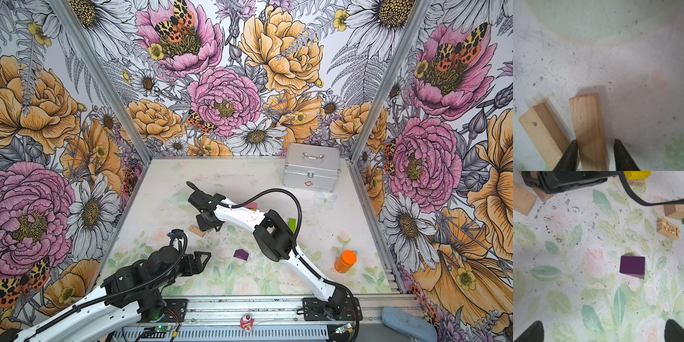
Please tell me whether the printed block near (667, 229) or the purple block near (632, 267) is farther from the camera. the printed block
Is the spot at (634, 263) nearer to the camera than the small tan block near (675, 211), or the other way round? the spot at (634, 263)
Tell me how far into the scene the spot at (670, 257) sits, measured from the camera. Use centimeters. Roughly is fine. ~32 centimeters
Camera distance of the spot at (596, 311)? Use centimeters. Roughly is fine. ~21 centimeters
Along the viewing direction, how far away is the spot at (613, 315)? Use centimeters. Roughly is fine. ~22 centimeters
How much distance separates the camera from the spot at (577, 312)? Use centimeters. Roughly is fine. ~20 centimeters
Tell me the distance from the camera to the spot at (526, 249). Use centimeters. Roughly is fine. ~18 centimeters
